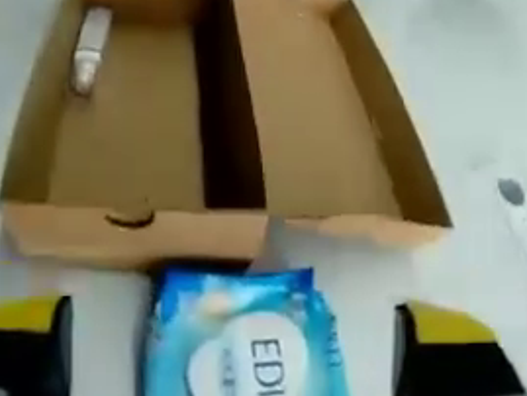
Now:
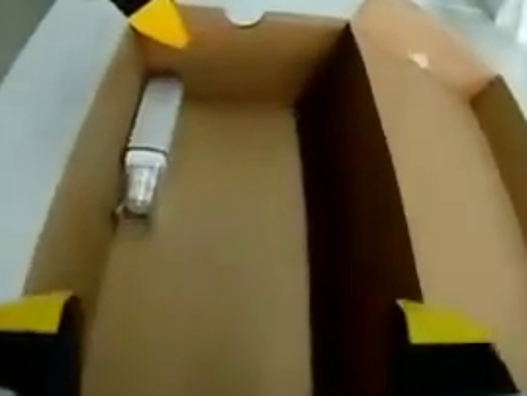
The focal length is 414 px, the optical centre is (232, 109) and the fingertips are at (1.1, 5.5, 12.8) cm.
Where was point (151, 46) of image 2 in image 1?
out of view
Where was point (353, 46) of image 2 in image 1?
out of view
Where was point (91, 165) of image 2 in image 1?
[50, 65]
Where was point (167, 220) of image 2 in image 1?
[102, 103]
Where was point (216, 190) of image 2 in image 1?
[135, 79]
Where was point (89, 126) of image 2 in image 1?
[48, 38]
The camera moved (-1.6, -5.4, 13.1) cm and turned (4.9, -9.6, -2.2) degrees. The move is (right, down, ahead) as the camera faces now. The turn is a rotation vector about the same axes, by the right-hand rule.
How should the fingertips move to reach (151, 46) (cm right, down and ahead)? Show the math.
Match in image 1: out of view, so can't triangulate
Estimated depth ≈ 30.4 cm
Right of the camera ≈ -6.1 cm
Down from the camera ≈ -4.8 cm
Offset = (right, down, depth) - fingertips = (-6.1, -4.8, 30.4) - (1.1, 5.5, 12.8) = (-7.2, -10.3, 17.6) cm
If I closed now, would that point be between the fingertips? no
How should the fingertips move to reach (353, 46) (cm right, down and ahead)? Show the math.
Match in image 1: out of view, so can't triangulate
Estimated depth ≈ 26.9 cm
Right of the camera ≈ 8.1 cm
Down from the camera ≈ -4.3 cm
Offset = (right, down, depth) - fingertips = (8.1, -4.3, 26.9) - (1.1, 5.5, 12.8) = (7.0, -9.8, 14.1) cm
If I closed now, would that point be between the fingertips? no
